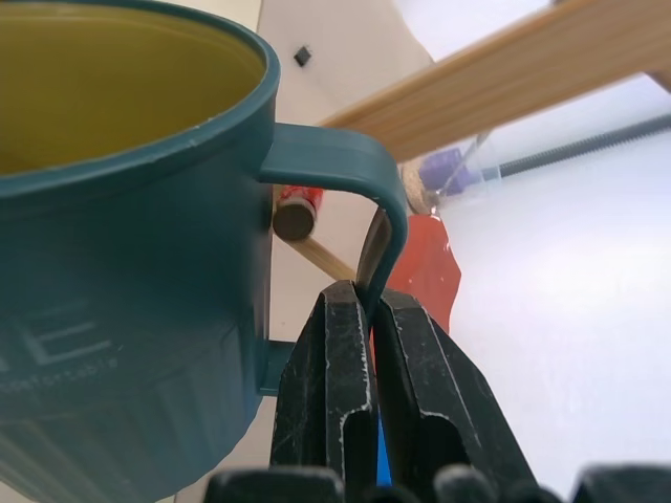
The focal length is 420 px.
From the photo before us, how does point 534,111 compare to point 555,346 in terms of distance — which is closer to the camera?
point 534,111

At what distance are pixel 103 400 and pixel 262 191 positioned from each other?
0.048 metres

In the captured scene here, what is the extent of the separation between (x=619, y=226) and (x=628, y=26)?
0.658m

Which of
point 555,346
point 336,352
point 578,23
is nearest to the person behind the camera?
point 336,352

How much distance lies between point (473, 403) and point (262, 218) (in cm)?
4.9

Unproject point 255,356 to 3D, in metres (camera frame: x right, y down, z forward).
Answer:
(-0.019, 0.026, 0.104)

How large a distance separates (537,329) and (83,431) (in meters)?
0.666

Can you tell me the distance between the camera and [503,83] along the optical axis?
0.108 meters

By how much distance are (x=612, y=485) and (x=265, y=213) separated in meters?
0.065

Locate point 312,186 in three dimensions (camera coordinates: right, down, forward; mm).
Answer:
(-3, -11, 71)

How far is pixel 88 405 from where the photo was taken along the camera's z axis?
0.074m

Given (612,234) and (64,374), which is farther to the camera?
(612,234)

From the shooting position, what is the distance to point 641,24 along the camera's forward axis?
0.305 feet

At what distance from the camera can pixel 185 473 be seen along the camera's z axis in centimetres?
10.9

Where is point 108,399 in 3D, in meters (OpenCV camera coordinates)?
(-0.041, 0.027, 0.075)

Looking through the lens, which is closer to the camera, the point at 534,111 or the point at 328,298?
the point at 328,298

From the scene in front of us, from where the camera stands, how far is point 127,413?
0.265 feet

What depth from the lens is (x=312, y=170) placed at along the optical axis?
7.1 centimetres

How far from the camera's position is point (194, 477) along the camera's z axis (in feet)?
0.374

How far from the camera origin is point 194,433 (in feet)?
0.324

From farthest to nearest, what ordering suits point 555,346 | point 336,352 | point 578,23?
1. point 555,346
2. point 578,23
3. point 336,352

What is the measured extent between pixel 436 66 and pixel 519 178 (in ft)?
2.412

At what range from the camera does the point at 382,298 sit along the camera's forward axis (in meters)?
0.083
